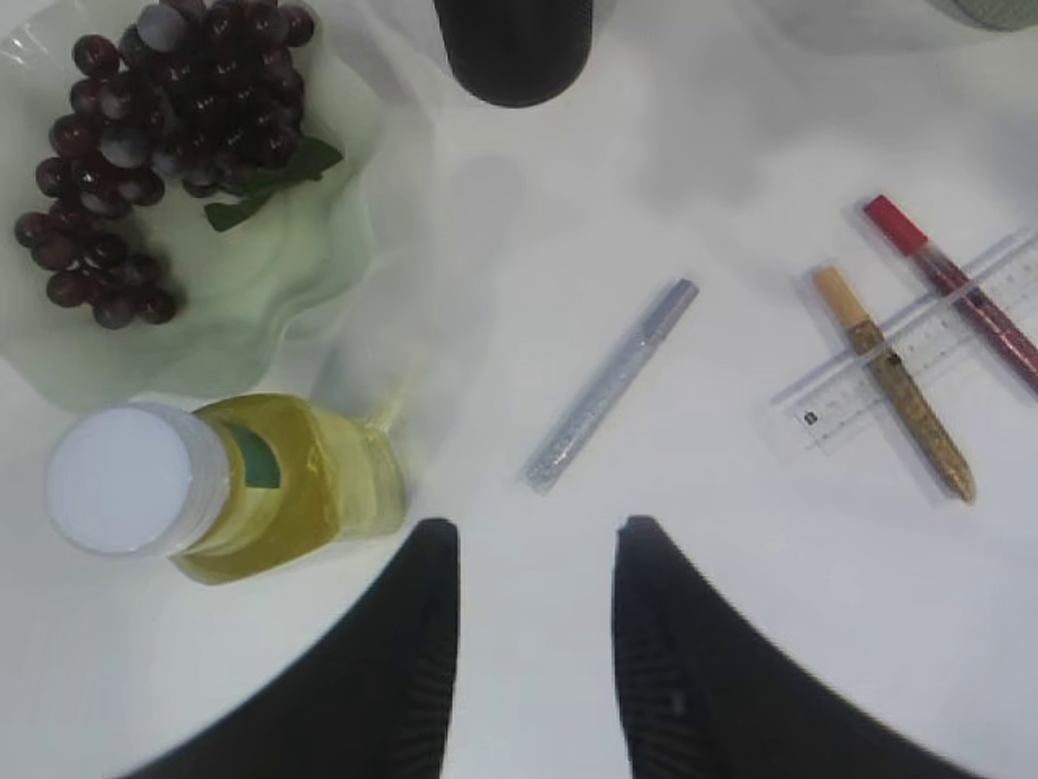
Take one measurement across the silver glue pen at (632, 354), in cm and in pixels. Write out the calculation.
Real span ≈ 13.0 cm
Edge pixels: (530, 486), (689, 281)
Span in the image = sqrt((689 - 530)^2 + (486 - 281)^2) = 259 px
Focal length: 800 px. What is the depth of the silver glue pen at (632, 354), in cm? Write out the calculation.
Depth = focal length * real span / span in the image = 800 * 13.0 / 259 = 40.2 cm
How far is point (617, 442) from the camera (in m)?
0.397
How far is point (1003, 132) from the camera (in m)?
0.415
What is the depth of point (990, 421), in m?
0.389
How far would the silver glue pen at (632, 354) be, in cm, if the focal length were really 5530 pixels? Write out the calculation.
Depth = focal length * real span / span in the image = 5530 * 13.0 / 259 = 277.6 cm
